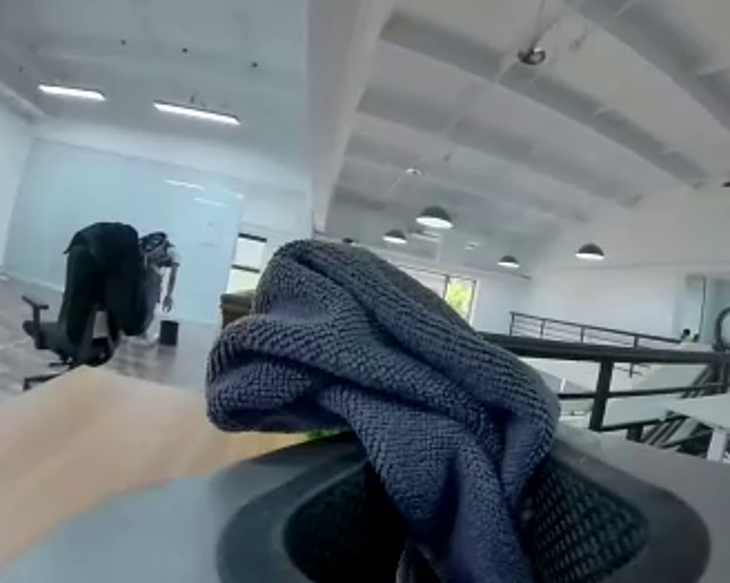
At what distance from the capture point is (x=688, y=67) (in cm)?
167.6

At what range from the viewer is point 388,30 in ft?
8.78

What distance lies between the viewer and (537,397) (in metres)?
0.08

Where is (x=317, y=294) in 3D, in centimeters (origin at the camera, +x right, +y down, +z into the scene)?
(-1.3, 0.1, 9.4)

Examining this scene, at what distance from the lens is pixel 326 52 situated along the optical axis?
1.35 metres

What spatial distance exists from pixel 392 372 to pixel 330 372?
0.62 inches

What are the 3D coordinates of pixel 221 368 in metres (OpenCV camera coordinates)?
(-0.041, 0.022, 0.097)

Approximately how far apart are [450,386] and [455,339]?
13 millimetres

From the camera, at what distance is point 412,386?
83mm

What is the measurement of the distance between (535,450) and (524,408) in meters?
0.01

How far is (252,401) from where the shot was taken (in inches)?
3.58

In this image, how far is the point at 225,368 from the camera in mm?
96

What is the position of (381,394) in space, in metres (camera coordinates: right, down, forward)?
(0.004, 0.026, 0.085)

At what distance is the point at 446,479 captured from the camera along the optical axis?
0.08 m

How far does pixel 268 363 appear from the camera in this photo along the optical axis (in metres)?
0.09
